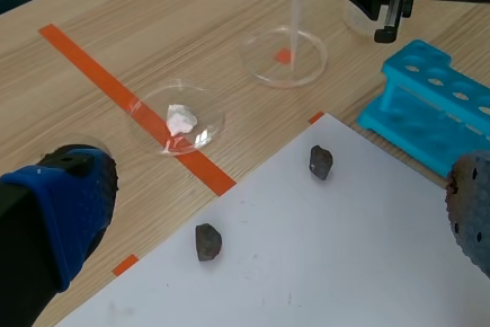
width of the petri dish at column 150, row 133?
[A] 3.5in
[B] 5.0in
A

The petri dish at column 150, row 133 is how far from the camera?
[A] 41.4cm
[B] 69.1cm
A

